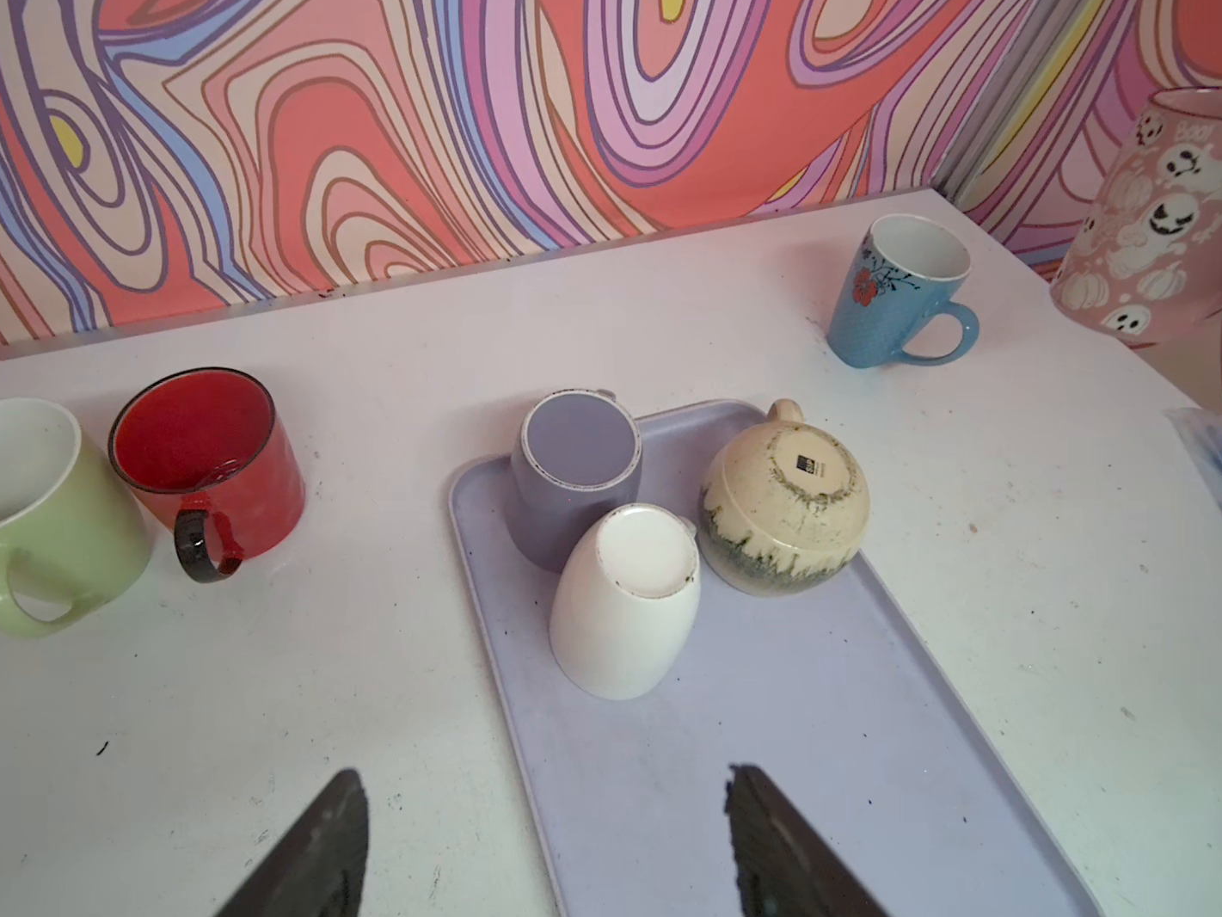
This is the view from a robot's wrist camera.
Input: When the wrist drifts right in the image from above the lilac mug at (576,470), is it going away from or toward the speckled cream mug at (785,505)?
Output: Toward.
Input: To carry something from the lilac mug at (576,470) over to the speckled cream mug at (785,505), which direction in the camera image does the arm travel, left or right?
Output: Right.
